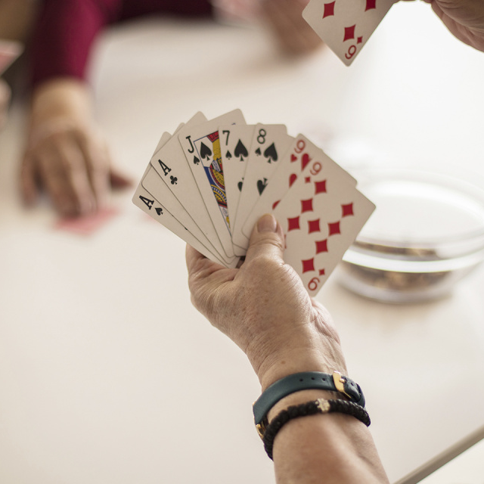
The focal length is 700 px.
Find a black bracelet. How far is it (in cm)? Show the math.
Position in the image: (311, 411)
Opposite edges: (266, 429), (358, 404)
Span in pixels = √((358 − 266)² + (429 − 404)²) = 95 px
Actual span ≈ 5.4 cm
Distance = focal length × actual span / span in pixels = 700 × 5.4 / 95 = 39.8 cm
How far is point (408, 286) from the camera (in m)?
0.58
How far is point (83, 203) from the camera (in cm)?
70.5
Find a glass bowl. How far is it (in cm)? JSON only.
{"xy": [420, 234], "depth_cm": 62.5}
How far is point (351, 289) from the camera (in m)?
0.60
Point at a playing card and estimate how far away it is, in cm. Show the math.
Position in the image: (209, 169)
Opposite edges: (206, 121), (223, 252)
Span in pixels = √((223 − 206)² + (252 − 121)²) = 132 px
Actual span ≈ 9.1 cm
Distance = focal length × actual span / span in pixels = 700 × 9.1 / 132 = 48.3 cm
